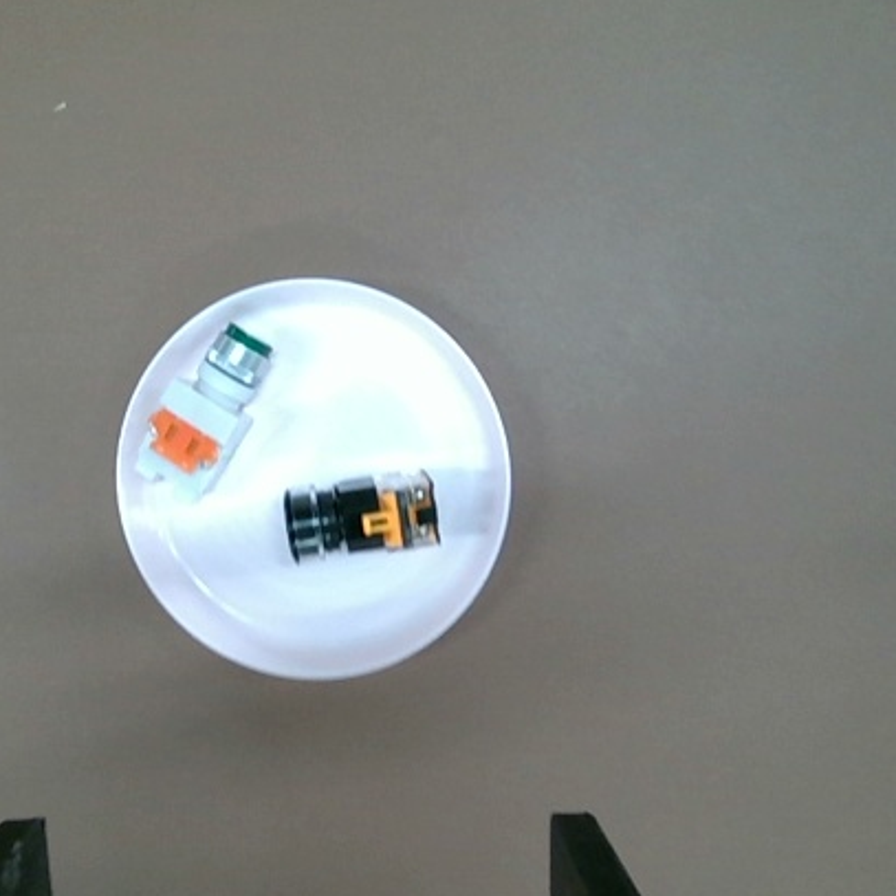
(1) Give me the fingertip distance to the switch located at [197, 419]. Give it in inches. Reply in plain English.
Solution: 9.9in away.
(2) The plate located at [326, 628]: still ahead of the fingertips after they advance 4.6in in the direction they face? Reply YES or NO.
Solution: YES
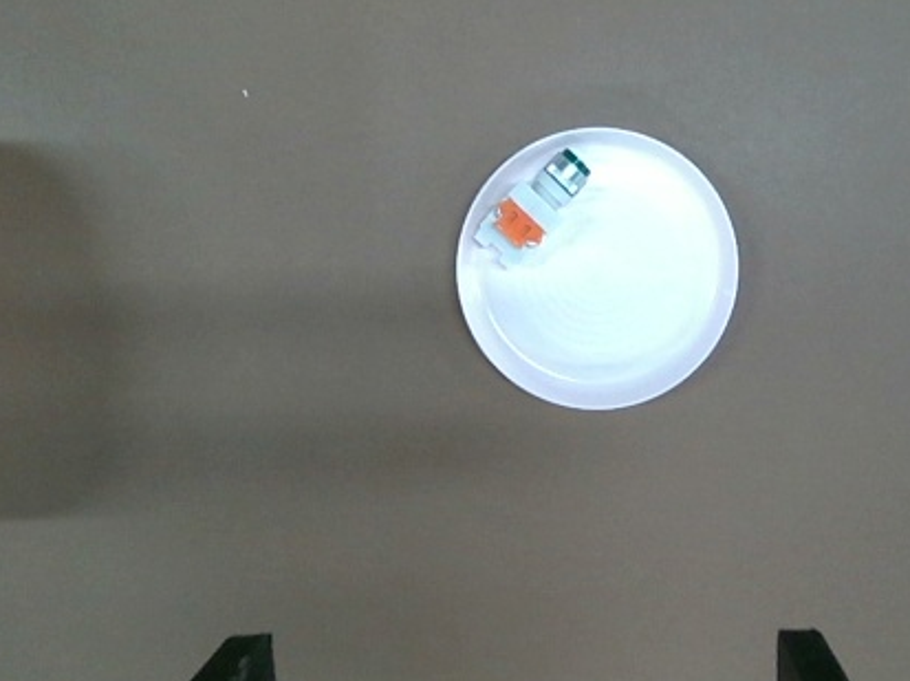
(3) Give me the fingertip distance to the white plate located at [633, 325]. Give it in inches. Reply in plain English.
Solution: 16.7in away.
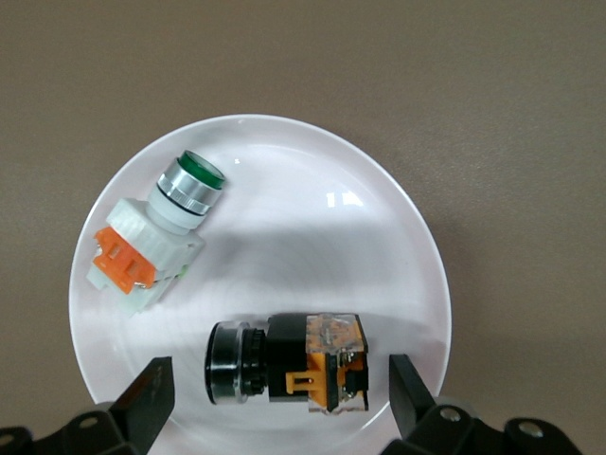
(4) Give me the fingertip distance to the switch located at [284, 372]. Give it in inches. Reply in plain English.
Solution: 0.6in away.
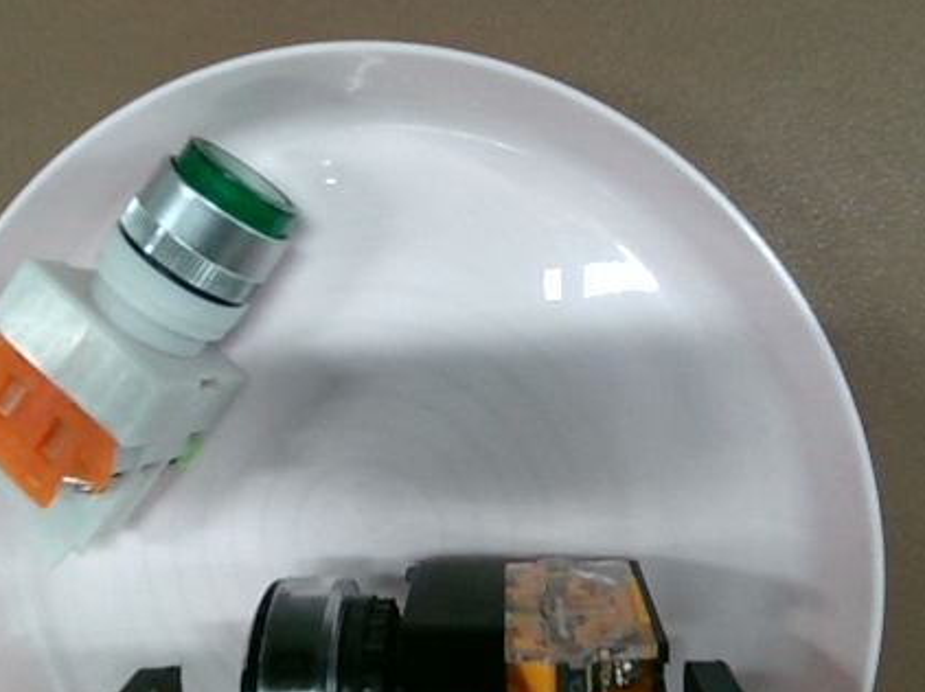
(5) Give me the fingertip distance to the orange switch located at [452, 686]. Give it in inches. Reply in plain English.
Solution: 1.3in away.
